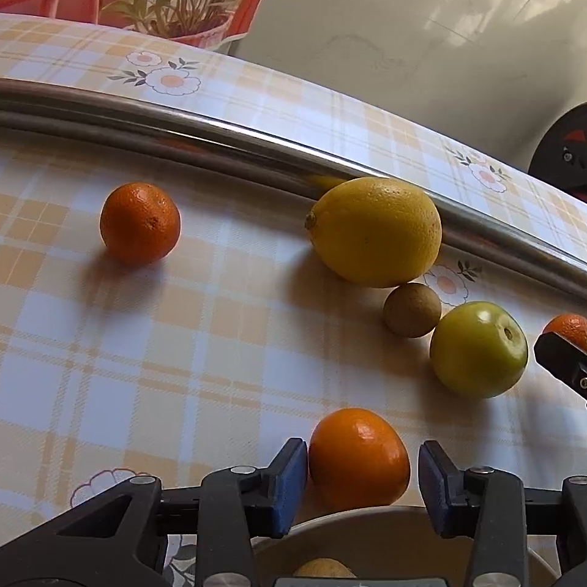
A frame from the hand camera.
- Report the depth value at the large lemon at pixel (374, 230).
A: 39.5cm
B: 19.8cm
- B: 19.8cm
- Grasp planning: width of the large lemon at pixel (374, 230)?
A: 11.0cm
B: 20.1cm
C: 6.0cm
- C: 6.0cm
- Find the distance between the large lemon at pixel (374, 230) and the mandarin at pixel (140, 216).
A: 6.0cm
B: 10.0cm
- B: 10.0cm
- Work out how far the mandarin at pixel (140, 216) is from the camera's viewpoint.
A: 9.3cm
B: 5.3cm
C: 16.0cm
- C: 16.0cm
